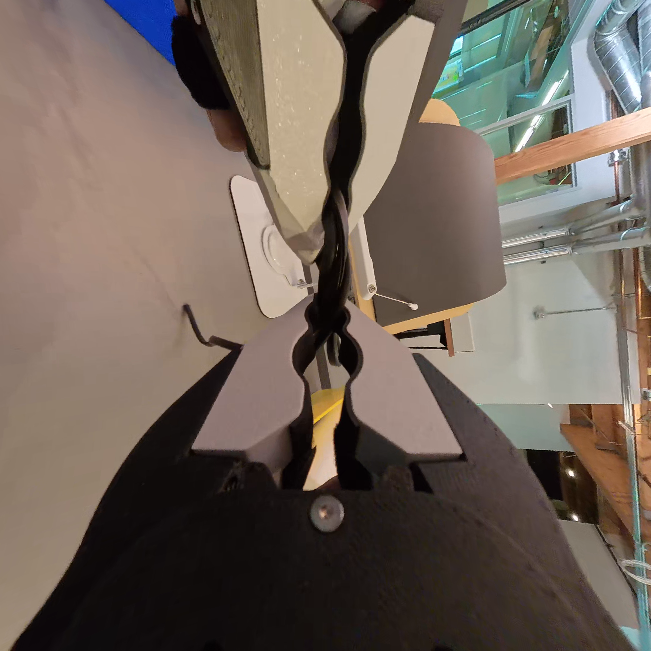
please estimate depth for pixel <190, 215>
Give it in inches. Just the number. 13.2
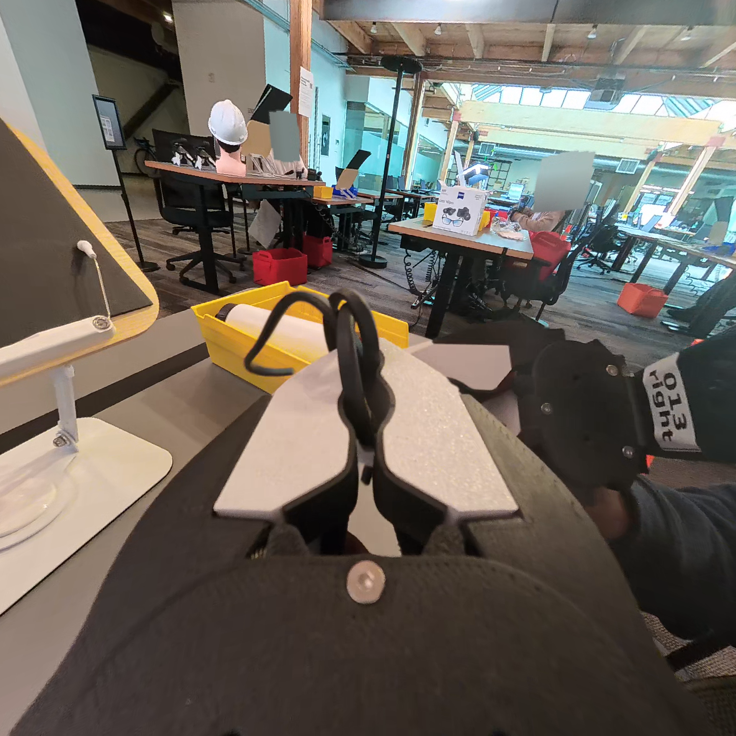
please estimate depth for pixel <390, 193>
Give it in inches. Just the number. 189.7
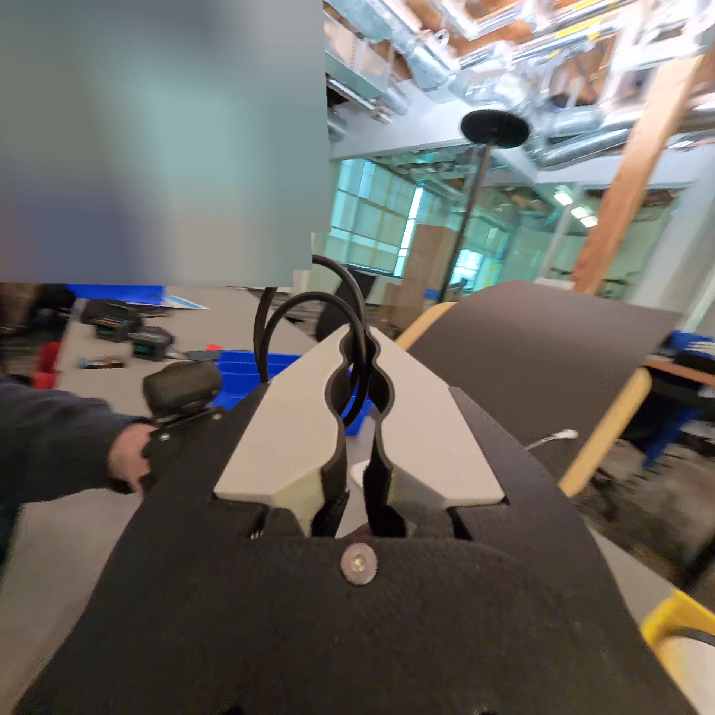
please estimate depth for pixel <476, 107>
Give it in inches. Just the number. 116.6
